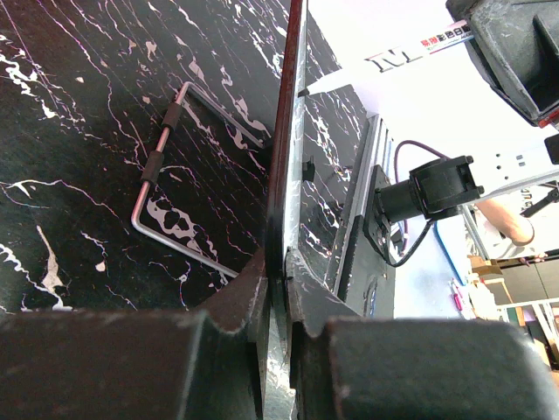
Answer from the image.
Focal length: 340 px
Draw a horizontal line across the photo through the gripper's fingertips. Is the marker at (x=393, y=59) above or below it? above
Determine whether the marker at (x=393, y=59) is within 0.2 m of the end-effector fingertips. yes
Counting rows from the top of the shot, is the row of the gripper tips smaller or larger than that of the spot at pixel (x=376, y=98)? larger
